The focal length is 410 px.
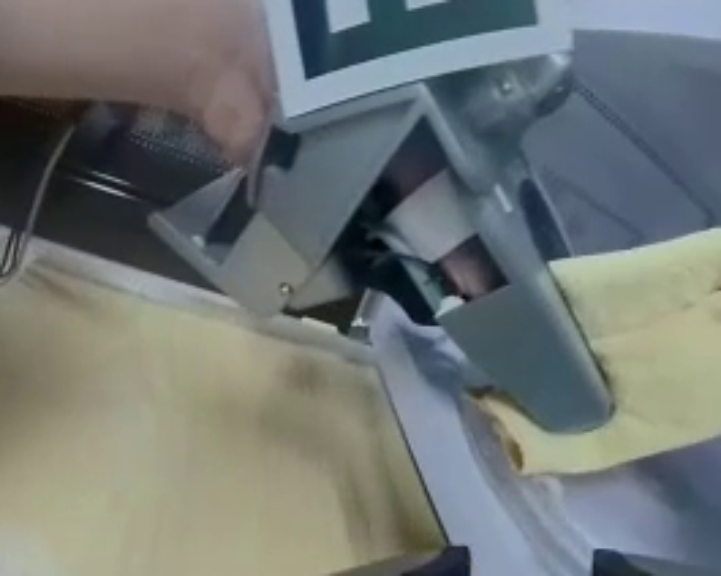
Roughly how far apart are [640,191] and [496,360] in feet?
0.848

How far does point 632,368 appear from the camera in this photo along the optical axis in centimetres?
11.8

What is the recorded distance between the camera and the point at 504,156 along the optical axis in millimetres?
124

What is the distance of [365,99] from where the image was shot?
10.9cm

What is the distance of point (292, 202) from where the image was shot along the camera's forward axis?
0.421 ft

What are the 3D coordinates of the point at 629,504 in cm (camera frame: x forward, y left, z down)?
(15.5, -12.6, 10.9)

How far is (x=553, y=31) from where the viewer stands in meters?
0.085

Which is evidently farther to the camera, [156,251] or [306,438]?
[156,251]

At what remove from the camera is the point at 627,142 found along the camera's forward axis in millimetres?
248

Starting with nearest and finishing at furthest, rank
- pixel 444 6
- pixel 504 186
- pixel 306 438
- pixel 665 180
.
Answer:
pixel 444 6 → pixel 504 186 → pixel 306 438 → pixel 665 180

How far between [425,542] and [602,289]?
0.462ft

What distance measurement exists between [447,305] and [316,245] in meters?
0.044

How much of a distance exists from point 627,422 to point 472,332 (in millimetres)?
69

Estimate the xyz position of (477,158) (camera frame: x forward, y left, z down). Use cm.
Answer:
(10.8, -3.0, -3.6)

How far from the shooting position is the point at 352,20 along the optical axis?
0.340 feet

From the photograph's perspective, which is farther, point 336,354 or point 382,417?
point 336,354

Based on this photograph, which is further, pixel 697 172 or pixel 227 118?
pixel 697 172

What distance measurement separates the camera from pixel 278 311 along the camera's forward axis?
0.166 m

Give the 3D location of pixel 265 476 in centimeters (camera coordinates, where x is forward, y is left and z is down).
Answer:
(18.5, 4.7, 8.3)

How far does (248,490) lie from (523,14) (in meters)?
0.197

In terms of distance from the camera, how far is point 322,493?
185 millimetres

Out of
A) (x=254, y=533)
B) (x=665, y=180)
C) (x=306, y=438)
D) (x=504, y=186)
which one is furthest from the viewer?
(x=665, y=180)

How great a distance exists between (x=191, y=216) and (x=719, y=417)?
0.220 metres
